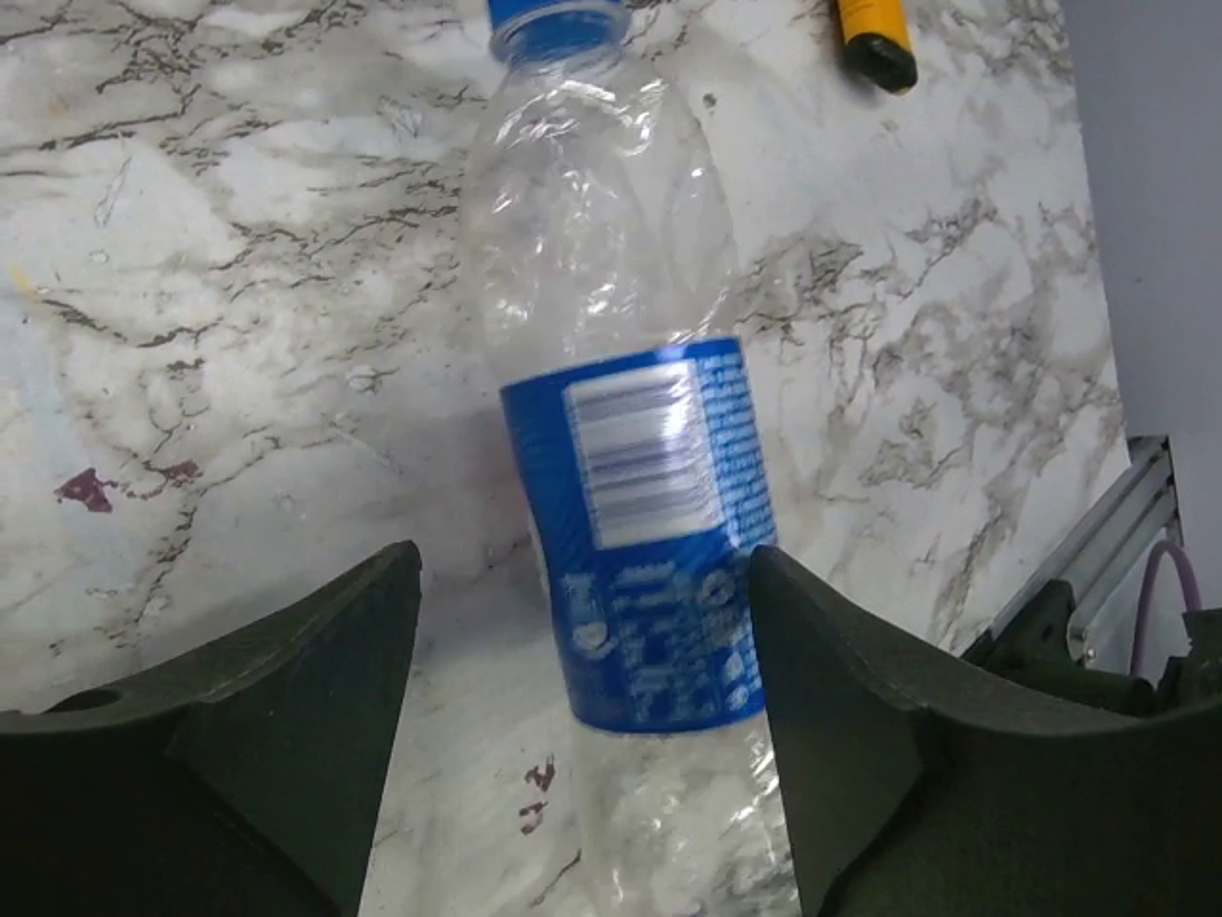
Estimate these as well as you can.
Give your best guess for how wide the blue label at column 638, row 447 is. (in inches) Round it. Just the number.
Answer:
2
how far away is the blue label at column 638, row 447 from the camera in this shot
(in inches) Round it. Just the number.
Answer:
6
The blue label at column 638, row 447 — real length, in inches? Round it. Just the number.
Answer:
3
